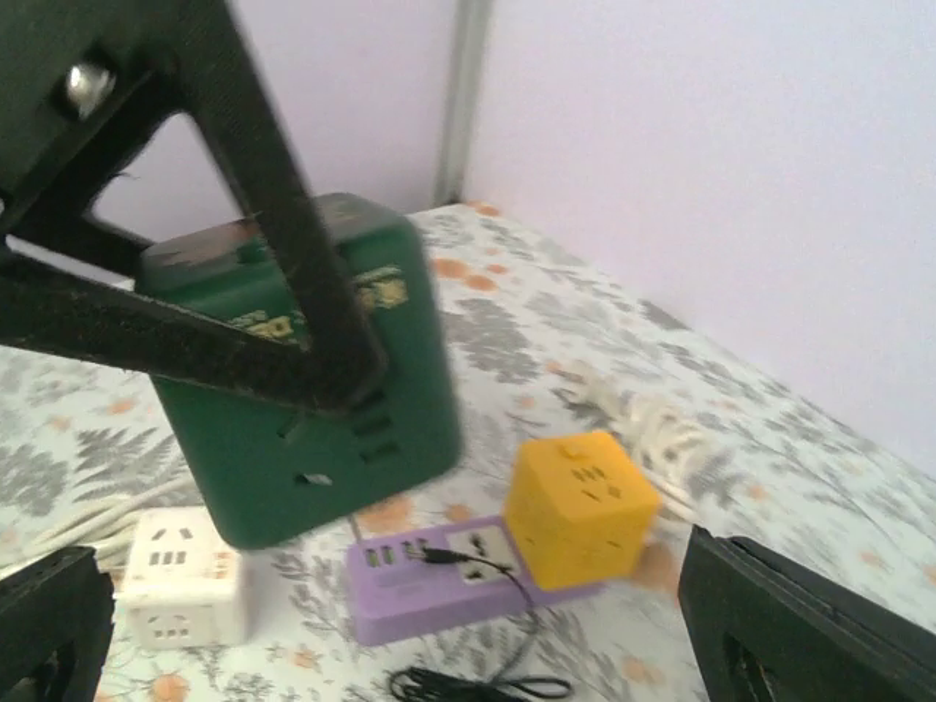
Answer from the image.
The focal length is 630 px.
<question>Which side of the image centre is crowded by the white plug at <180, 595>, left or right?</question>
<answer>left</answer>
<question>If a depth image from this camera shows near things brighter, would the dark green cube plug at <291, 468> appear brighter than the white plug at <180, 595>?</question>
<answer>yes</answer>
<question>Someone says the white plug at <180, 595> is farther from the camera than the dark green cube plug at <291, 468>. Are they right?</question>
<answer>yes</answer>
